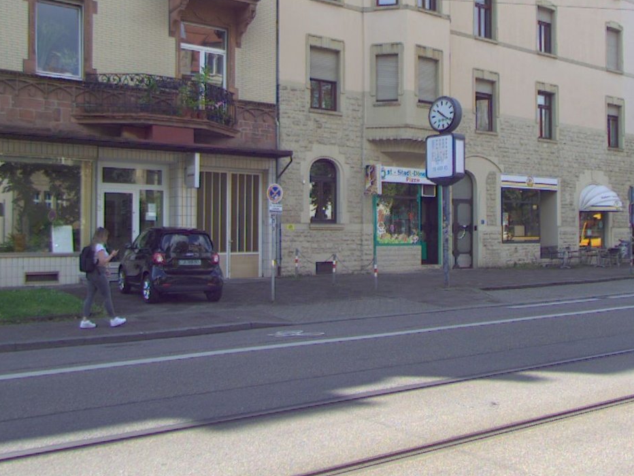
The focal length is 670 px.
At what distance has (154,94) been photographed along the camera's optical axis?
1812cm

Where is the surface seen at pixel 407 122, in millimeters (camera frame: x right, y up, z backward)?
(2993, 3661, -22125)

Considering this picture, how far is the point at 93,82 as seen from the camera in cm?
1718

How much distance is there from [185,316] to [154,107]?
816 centimetres

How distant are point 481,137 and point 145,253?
16.1 metres

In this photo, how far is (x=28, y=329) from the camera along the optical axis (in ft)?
33.6

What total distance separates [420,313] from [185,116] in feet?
27.5

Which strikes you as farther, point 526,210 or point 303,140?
point 526,210

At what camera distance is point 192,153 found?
1807 cm

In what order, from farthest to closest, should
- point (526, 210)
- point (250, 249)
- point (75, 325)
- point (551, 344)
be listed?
point (526, 210) > point (250, 249) > point (75, 325) > point (551, 344)

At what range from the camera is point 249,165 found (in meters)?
20.3

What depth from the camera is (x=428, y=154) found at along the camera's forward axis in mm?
18782

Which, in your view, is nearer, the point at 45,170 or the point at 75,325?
the point at 75,325

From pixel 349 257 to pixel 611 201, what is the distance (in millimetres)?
13786

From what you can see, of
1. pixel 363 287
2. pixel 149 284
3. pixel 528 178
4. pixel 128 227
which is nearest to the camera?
pixel 149 284

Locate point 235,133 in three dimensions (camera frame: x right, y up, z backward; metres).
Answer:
(-2.42, 2.98, -19.60)

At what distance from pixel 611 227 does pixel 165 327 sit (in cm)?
2557

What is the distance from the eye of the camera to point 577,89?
1163 inches

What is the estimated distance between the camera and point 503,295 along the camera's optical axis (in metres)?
17.0

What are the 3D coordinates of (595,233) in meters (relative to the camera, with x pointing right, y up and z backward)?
(12.81, 0.20, -30.98)

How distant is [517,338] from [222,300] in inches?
257

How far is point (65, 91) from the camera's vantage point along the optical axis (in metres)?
16.8

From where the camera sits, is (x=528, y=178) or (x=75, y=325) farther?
(x=528, y=178)
